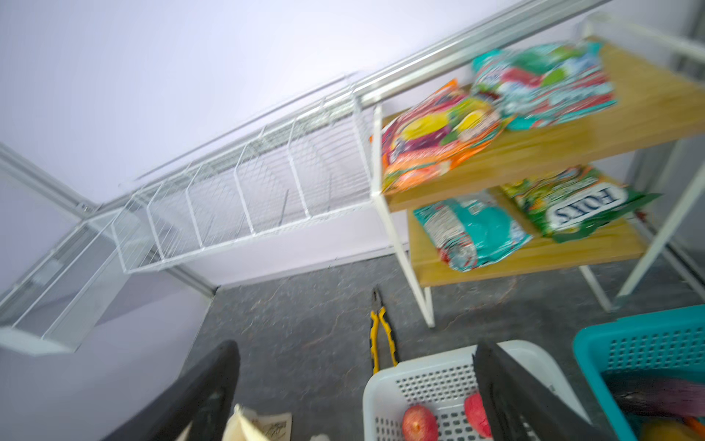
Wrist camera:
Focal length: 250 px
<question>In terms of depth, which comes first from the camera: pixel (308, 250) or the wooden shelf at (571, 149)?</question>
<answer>the wooden shelf at (571, 149)</answer>
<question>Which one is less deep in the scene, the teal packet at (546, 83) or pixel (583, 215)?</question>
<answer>the teal packet at (546, 83)</answer>
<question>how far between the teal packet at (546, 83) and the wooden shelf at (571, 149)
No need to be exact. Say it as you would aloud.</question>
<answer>sixty-six millimetres</answer>
